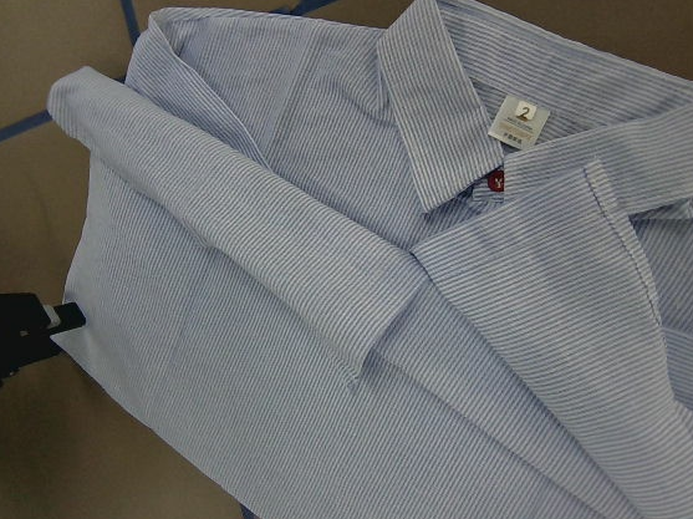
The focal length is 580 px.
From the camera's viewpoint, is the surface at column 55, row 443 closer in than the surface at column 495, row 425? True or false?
False.
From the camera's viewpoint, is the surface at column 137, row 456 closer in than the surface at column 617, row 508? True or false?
False.
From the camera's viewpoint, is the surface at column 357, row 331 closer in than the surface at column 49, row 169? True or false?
True.
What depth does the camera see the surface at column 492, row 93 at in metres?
About 0.320 metres.
